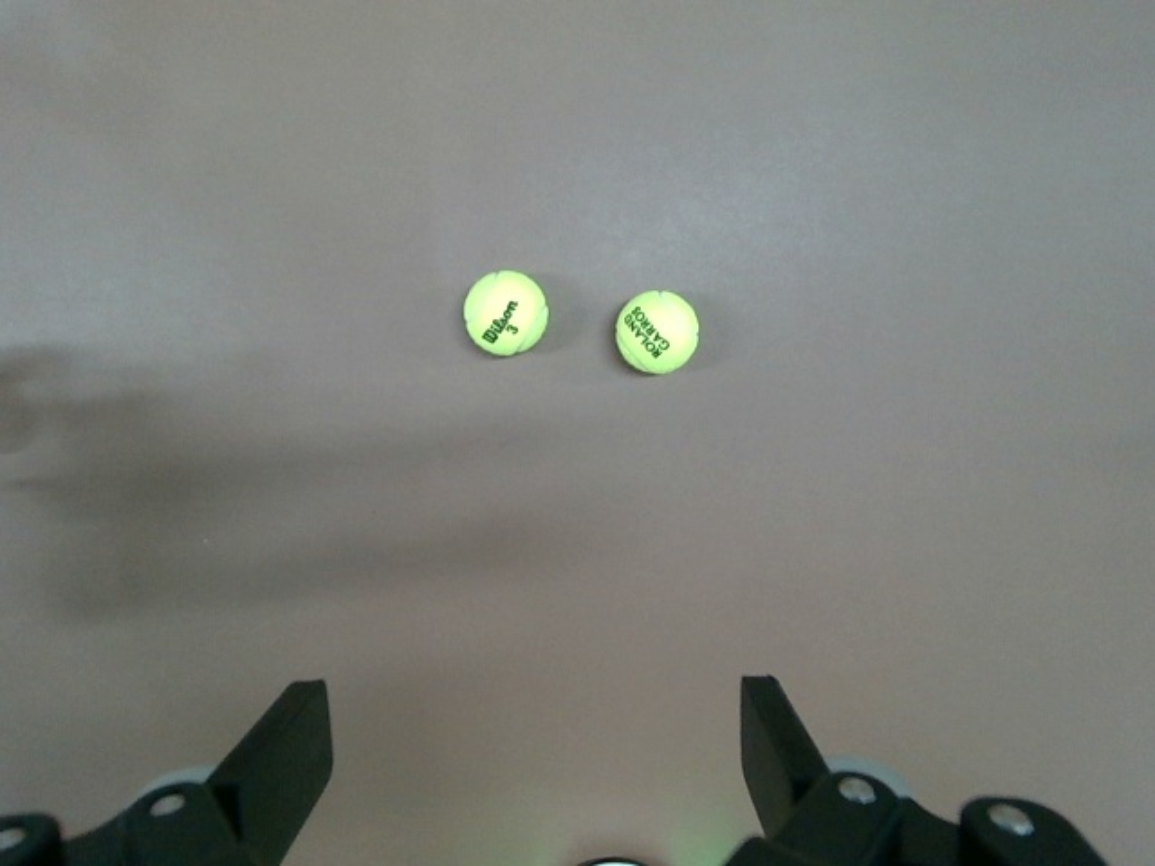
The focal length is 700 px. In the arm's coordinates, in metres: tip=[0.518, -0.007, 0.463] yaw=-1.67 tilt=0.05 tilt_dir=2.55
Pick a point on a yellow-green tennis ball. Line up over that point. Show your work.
Yellow-green tennis ball: at (656, 329)
Where the gripper would land: (575, 420)
Error right in the image ≈ 0.065 m
Error up in the image ≈ 0.081 m
Image right, in the arm's axes = (cos(yaw), sin(yaw)) = (cos(-1.67), sin(-1.67)) = (-0.099, -0.995)
Image up, in the arm's axes = (-sin(yaw), cos(yaw)) = (0.995, -0.099)
Move = error right · image right + error up · image up = 0.065 · (-0.099, -0.995) + 0.081 · (0.995, -0.099) = (0.074, -0.073) m
New position = tip + move = (0.518, -0.007) + (0.074, -0.073) = (0.592, -0.080) m
Distance to move = √(0.074² + (-0.073)²) = 0.104 m
Lined up before moving (within 0.02 m)? 0.104 ≥ 0.02, so no
